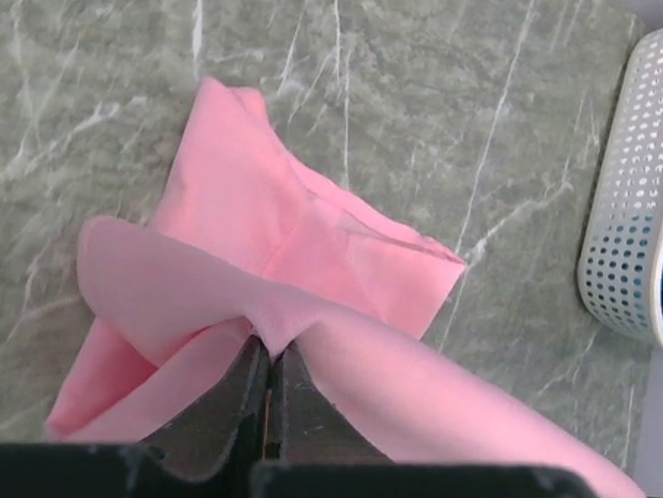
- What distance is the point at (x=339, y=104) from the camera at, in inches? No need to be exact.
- It's roughly 15 inches from the lens.
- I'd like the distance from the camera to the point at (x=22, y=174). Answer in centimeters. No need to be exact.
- The camera is 26 centimeters from the point at (x=22, y=174).
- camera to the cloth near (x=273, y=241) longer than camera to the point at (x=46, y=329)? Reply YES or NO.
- YES
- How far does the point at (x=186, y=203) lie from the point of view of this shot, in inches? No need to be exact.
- Close to 12 inches.
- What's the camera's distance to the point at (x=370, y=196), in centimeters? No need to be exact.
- It's about 40 centimeters away.
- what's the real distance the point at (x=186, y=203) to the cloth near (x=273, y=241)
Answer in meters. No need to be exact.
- About 0.06 meters, straight-line.
